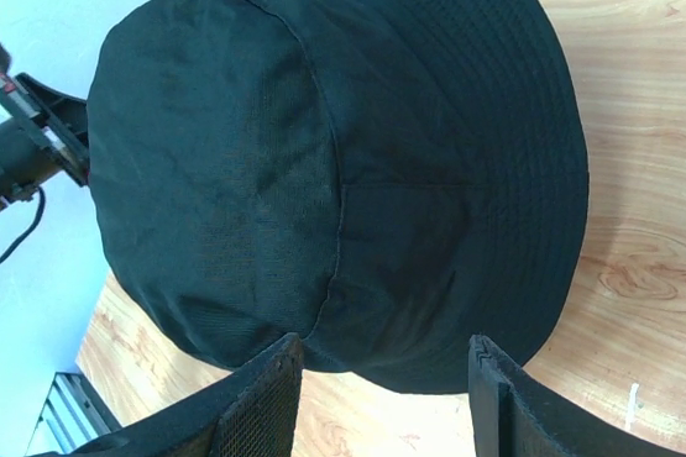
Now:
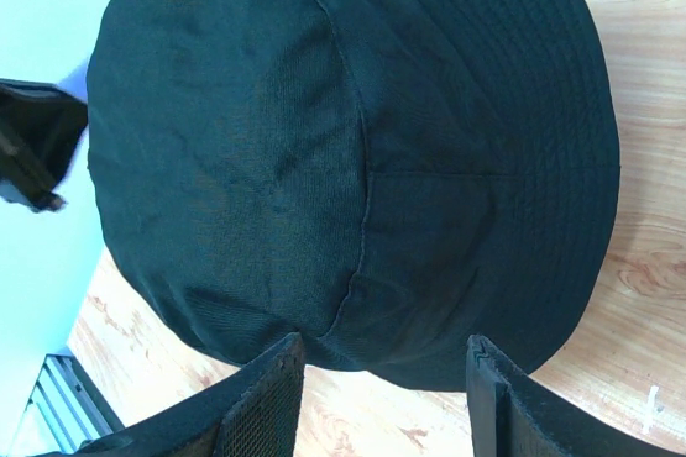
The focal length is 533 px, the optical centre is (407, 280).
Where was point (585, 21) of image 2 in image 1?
[550, 39]
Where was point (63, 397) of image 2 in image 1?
[72, 413]
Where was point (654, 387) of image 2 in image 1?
[635, 384]
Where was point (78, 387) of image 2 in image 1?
[86, 403]
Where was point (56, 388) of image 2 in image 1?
[65, 405]
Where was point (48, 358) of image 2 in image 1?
[58, 376]
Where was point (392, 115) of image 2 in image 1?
[362, 132]
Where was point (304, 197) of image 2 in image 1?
[284, 208]
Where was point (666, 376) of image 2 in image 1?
[646, 373]
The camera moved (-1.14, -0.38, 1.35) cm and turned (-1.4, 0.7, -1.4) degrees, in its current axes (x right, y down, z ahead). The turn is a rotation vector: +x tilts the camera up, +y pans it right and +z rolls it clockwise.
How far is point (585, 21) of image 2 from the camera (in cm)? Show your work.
Same point in image 1: (550, 39)
Lens distortion: small
Without the rotation = (550, 39) rotated by (1.4, -0.7, 1.4) degrees = (551, 27)
Parallax in x = 551 - 585 = -34 px
Pixels from centre = 551 - 407 = 144 px
Depth = (focal length · move right - pixels from centre · move ahead) / parallax = (533 · (-1.14) - 144 · 1.35) / (-34) = (-607.62 - 194.4) / (-34) = -802.02 / (-34) = 23.6 cm
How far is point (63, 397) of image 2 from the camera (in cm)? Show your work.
Same point in image 1: (72, 413)
Lens distortion: small
Without the rotation = (72, 413) rotated by (1.4, -0.7, 1.4) degrees = (62, 392)
Parallax in y = 392 - 397 = -5 px, too small to triangulate
Depth ≈ 72.4 cm
